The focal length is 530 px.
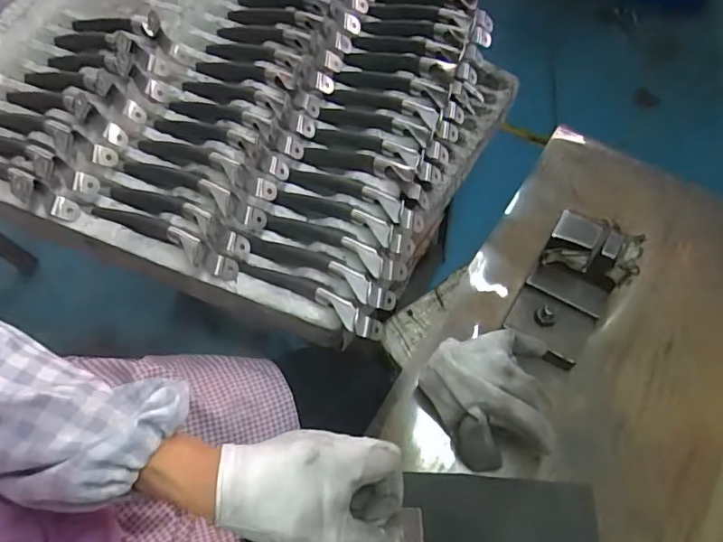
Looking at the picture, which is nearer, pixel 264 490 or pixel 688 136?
pixel 264 490

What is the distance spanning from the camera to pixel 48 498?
309 mm

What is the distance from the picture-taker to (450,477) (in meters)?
0.389

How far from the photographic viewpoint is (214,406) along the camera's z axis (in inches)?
20.05

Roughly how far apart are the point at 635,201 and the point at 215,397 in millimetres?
428

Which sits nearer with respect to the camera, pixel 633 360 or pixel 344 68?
pixel 633 360

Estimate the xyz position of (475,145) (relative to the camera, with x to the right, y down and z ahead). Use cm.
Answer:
(17.7, -19.4, 82.8)

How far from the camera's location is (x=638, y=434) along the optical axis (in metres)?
0.407

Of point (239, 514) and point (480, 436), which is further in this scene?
point (480, 436)

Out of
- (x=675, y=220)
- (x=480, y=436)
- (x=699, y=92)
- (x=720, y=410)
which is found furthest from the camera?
(x=699, y=92)

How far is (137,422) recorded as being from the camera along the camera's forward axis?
31.1 centimetres

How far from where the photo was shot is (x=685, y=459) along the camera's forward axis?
39.9cm

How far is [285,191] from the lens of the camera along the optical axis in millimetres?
642

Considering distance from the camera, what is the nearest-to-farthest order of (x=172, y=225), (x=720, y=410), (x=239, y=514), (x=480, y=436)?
(x=239, y=514) → (x=480, y=436) → (x=720, y=410) → (x=172, y=225)

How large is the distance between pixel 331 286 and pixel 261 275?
7.7 centimetres

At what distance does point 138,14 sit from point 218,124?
20.9 centimetres

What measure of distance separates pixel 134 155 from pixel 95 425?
15.84 inches

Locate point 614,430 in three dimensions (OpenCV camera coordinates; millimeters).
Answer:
(192, 122, 407)

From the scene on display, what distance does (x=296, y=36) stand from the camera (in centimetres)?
67.3

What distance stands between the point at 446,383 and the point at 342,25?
52.7 cm

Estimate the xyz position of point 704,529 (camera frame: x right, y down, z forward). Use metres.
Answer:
(0.243, 0.184, 0.379)

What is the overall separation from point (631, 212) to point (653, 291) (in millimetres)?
74

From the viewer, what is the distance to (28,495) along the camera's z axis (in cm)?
31.1
